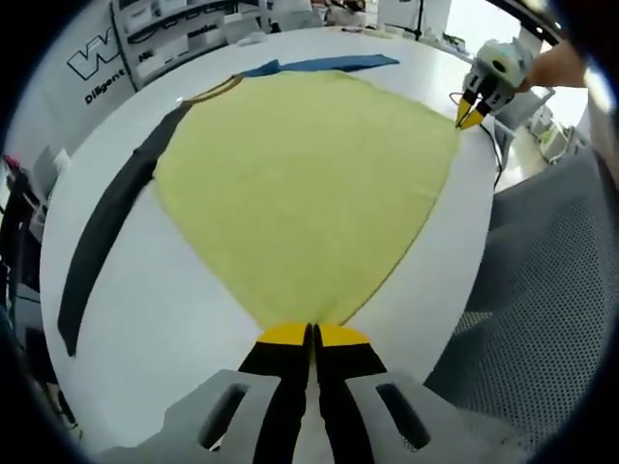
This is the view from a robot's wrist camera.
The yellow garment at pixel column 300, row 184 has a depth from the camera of 178 millimeters.
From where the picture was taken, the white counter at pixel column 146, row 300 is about 127 millimeters away.
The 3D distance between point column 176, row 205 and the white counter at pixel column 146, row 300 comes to 96 millimeters.
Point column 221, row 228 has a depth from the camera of 158 millimeters.
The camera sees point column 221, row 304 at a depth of 130 millimeters.
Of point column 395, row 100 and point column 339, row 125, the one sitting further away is point column 395, row 100.
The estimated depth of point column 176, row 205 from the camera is 171 millimeters.
